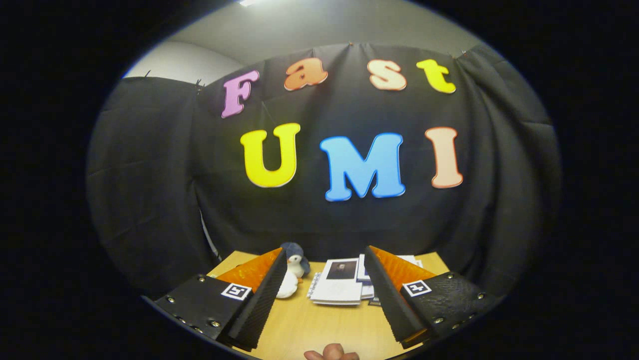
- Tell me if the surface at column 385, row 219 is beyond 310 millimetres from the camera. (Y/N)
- Y.
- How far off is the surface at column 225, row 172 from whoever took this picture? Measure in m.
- 0.856 metres.
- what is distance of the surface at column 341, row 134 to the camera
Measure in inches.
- 26.8 inches.
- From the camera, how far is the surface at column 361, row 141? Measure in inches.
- 26.2 inches.
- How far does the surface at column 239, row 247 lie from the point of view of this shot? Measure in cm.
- 91.5 centimetres.
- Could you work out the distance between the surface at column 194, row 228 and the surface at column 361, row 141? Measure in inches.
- 50.2 inches.
